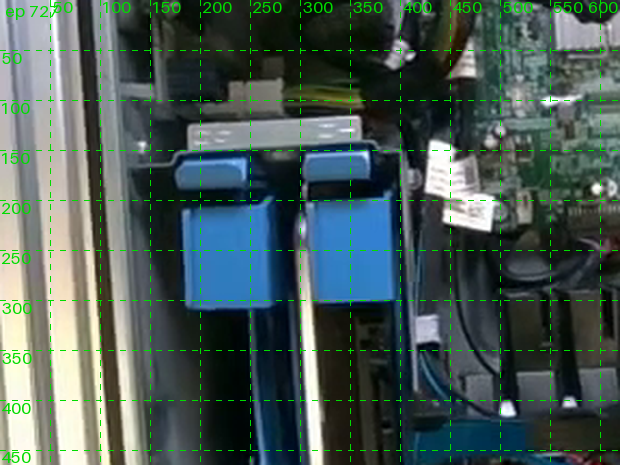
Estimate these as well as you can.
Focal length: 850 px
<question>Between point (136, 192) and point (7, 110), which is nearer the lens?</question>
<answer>Pretty sure it's point (136, 192).</answer>
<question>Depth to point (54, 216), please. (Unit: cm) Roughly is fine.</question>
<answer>Approximately 40 cm.</answer>
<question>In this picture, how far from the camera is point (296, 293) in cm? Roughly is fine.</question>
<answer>Estimated at 23 cm.</answer>
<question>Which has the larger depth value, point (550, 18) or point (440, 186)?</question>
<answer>Point (550, 18) is more distant.</answer>
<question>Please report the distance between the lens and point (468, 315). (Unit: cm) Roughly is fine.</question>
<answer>Around 36 cm.</answer>
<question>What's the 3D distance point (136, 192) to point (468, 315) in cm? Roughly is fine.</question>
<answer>Close to 19 cm.</answer>
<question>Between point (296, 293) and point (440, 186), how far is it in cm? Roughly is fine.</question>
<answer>Somewhere around 8 cm.</answer>
